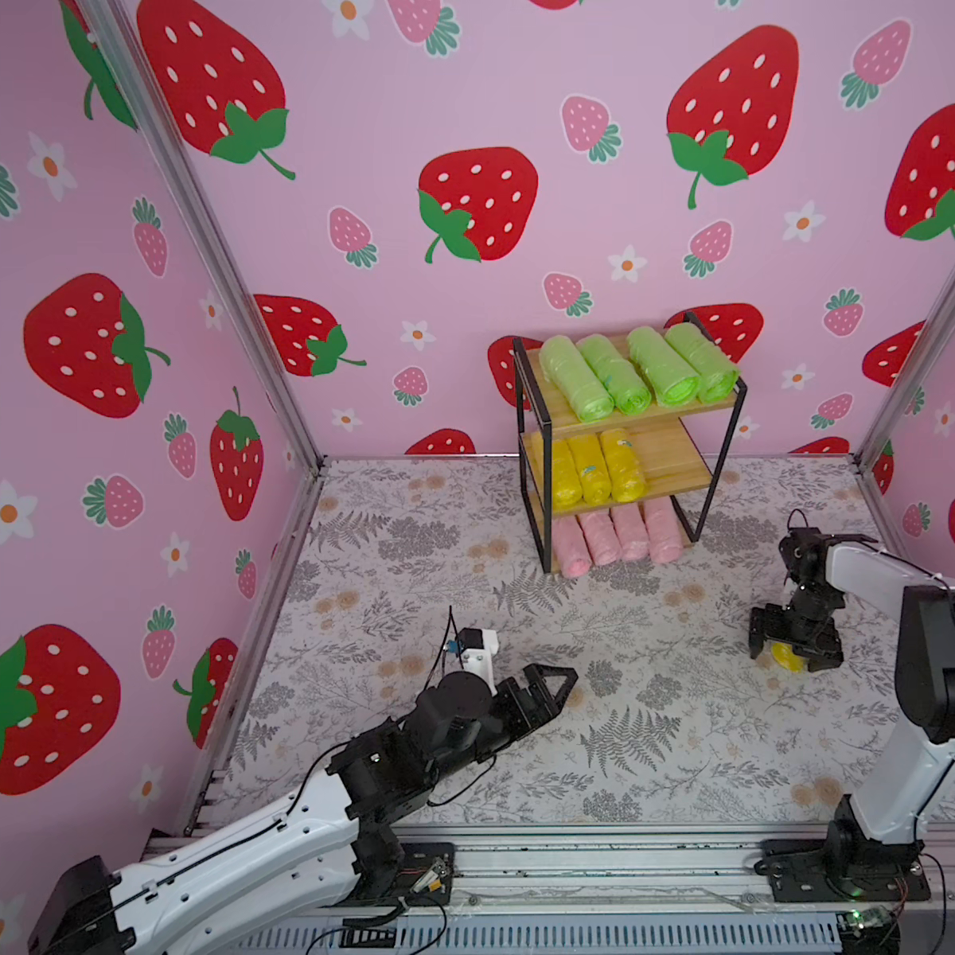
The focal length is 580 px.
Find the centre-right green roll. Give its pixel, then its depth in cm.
(716, 379), 80.3 cm
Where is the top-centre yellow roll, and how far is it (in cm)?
(595, 479), 90.2 cm
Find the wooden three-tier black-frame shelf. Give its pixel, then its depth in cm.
(684, 444), 102.9 cm
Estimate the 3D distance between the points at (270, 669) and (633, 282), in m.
0.872
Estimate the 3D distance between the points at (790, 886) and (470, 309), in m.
0.979
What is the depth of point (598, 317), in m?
1.026
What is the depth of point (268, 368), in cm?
105.2
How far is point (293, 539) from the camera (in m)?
1.152
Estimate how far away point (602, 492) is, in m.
0.908
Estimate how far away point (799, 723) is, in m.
0.885
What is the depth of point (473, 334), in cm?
105.8
